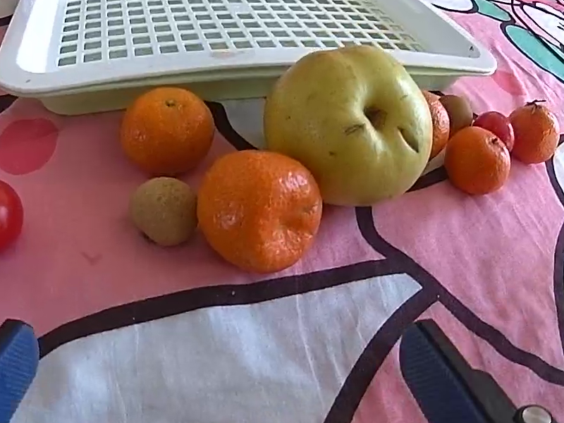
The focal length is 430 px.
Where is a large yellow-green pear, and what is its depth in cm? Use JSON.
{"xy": [349, 125], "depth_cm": 14.6}
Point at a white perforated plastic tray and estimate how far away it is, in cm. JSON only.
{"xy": [225, 7], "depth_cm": 30.8}
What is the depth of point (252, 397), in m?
0.132
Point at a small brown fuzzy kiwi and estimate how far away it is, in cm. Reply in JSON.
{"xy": [162, 209], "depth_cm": 16.1}
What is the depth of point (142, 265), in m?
0.163
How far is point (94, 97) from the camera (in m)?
0.209
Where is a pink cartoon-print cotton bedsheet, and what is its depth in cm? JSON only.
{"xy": [84, 275], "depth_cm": 15.8}
